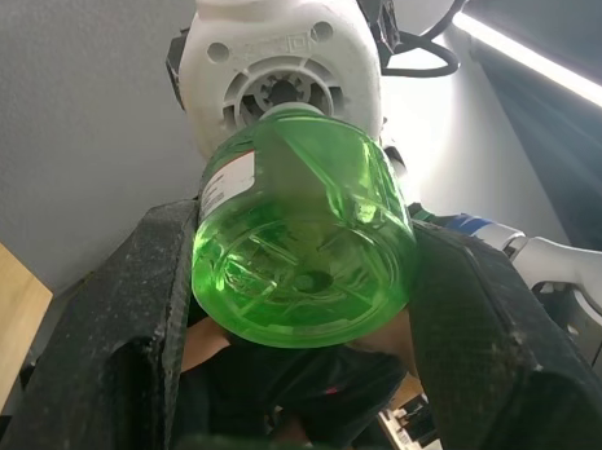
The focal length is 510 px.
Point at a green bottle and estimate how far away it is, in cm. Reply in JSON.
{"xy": [306, 255], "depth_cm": 9.0}
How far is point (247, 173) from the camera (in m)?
0.091
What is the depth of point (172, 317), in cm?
6.5
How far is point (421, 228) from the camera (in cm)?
9.1
